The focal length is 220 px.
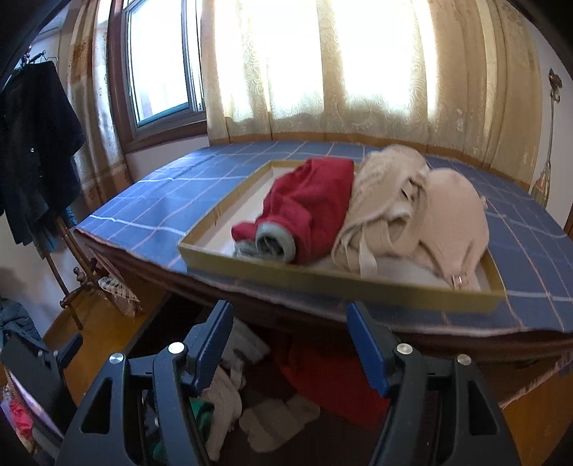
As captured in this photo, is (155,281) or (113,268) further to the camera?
(113,268)

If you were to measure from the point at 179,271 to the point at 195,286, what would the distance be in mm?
26

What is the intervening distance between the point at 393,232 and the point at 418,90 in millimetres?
512

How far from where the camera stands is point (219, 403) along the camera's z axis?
20.0 cm

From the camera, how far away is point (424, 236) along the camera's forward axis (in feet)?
0.56

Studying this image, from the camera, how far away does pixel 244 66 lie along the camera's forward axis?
49.8 cm

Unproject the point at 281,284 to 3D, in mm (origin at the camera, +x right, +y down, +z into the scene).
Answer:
(-6, 30, 177)

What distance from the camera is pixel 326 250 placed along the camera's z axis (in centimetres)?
18.6

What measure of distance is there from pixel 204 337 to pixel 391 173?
19.0cm

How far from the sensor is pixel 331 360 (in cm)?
22.7

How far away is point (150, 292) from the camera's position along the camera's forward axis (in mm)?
421

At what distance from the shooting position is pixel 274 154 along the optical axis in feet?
1.70

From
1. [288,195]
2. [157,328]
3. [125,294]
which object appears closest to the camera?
[288,195]

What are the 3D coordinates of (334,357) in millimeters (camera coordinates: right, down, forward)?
(52, 127, 229)

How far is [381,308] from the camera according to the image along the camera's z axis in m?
0.15

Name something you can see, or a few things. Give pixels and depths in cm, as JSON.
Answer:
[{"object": "beige bra", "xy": [451, 208], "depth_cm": 16.2}, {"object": "blue checked cloth", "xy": [161, 200], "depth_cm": 36.1}, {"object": "shallow cardboard tray", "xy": [322, 277], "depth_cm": 15.7}]

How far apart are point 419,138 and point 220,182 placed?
0.54m

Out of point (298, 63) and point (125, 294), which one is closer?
point (298, 63)
